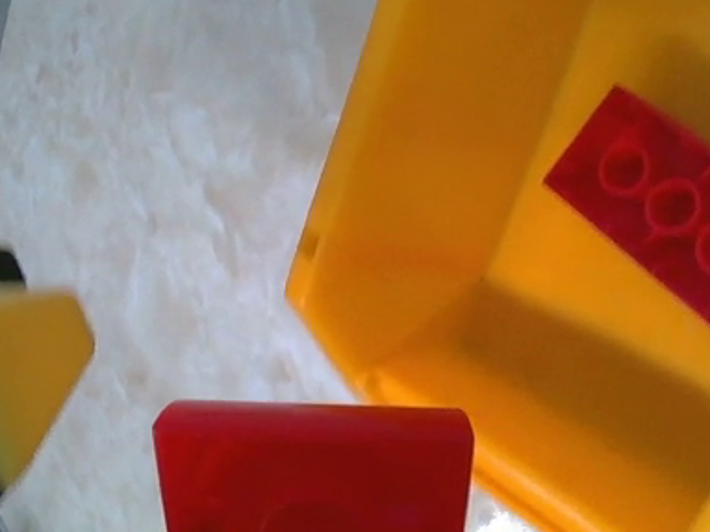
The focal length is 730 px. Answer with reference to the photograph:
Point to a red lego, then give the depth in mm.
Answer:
[312, 482], 74 mm

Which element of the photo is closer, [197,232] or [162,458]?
[162,458]

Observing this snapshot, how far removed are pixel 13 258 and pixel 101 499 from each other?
231mm

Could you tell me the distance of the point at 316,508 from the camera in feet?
0.245

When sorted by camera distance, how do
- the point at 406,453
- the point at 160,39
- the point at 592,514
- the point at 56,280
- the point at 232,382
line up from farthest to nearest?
the point at 56,280 → the point at 160,39 → the point at 232,382 → the point at 592,514 → the point at 406,453

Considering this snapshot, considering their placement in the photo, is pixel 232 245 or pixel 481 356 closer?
pixel 481 356

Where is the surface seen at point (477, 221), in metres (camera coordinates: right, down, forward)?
(0.038, -0.014, 0.229)

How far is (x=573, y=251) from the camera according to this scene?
224mm

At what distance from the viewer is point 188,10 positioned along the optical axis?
1.199ft

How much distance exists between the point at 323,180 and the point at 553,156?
81 millimetres

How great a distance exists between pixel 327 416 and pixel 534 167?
17.5cm

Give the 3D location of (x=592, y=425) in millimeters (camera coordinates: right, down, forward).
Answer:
(70, 47, 217)

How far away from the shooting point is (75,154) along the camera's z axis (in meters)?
0.441

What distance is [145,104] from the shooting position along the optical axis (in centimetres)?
39.0

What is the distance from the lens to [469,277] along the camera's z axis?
9.44 inches

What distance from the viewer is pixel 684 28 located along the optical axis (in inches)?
8.09

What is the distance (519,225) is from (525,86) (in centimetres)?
4.4

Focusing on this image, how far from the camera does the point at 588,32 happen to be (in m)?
0.224
